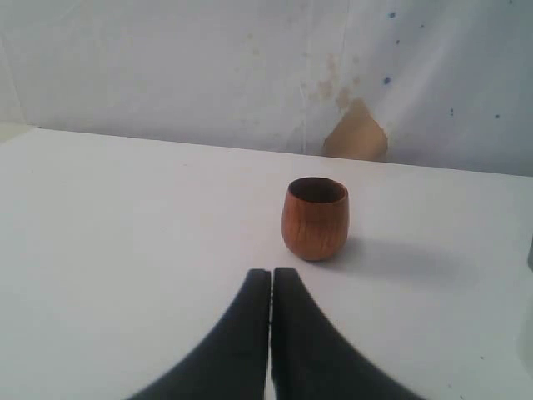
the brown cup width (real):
72 mm
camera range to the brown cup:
423 mm
